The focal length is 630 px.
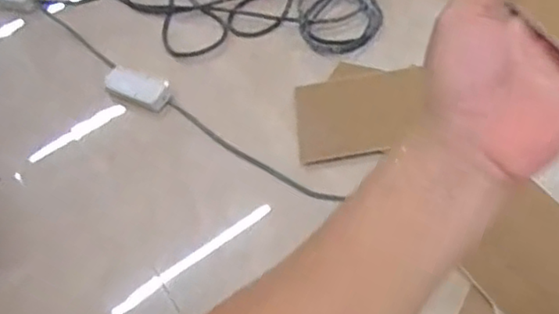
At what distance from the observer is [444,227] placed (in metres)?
0.317

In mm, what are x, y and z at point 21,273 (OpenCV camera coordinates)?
(-372, 168, 1002)

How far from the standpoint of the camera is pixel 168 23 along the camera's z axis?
143.9cm

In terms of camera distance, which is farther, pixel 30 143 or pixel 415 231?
pixel 30 143

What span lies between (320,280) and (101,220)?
0.793 m

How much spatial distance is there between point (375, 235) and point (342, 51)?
984 mm

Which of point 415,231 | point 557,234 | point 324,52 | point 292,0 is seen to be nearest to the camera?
point 415,231

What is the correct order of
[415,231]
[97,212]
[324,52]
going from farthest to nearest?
[324,52] > [97,212] > [415,231]

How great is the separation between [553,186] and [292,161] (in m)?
0.456

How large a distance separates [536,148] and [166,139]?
2.972 ft

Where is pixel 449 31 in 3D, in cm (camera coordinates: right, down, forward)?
(8.9, -6.5, 31.7)

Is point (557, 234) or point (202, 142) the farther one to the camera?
point (202, 142)

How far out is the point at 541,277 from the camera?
2.723ft

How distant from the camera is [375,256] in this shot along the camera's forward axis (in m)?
0.321

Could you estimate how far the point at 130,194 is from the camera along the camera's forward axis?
108.5cm

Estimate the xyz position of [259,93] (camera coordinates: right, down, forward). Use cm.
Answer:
(-3.6, -12.8, 126.7)

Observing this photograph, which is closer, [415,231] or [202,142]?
[415,231]

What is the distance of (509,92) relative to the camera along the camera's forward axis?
316 millimetres

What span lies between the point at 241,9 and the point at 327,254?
1.158m

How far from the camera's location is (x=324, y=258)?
33.3 cm

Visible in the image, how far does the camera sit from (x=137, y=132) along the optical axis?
4.283ft

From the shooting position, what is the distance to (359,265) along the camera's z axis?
0.323 metres

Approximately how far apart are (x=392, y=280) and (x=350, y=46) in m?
1.010
